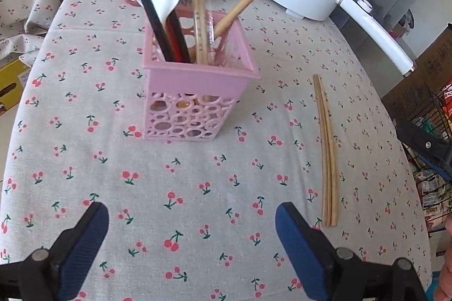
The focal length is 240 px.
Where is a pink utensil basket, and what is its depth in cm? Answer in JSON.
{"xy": [189, 98], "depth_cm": 16.9}
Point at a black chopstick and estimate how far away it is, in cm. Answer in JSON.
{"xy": [159, 32], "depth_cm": 15.0}
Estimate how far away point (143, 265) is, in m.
0.17
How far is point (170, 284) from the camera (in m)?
0.17
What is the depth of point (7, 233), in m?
0.15
